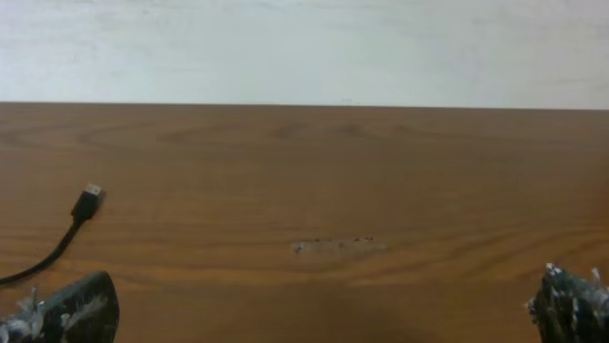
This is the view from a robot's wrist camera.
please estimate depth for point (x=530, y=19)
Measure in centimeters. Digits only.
56.1
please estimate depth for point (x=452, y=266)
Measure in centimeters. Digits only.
33.9
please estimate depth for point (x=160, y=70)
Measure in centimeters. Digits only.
56.7
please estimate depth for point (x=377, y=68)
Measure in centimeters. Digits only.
58.3
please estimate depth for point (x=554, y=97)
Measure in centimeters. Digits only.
62.2
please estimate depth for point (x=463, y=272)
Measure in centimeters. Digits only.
33.4
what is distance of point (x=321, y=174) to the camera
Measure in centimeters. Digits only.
45.1
